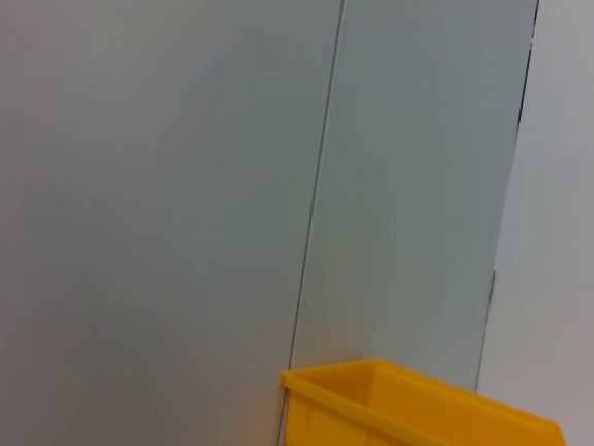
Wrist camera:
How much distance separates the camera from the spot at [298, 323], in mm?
549 mm
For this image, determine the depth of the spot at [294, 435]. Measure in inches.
21.2 in
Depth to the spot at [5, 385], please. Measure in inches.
14.1 in
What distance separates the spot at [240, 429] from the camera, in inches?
20.1 in
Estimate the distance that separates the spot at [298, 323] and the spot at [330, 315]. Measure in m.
0.045 m
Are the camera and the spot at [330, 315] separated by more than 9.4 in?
yes
